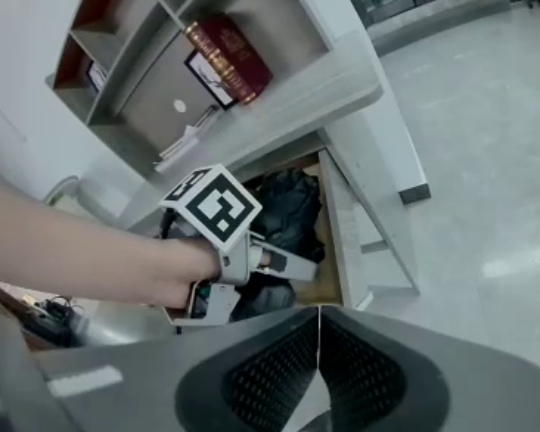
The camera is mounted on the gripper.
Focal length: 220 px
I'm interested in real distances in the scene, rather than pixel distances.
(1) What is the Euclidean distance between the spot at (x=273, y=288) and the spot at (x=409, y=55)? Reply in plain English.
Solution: I'd say 266 cm.
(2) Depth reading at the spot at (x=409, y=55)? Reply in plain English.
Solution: About 168 cm.
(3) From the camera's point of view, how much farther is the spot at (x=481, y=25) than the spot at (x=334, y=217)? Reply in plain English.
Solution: The spot at (x=481, y=25) sits 88 cm further back.
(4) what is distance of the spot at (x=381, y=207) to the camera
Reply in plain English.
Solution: Approximately 43 cm.
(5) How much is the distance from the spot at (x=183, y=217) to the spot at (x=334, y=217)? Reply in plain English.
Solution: I get 18 cm.
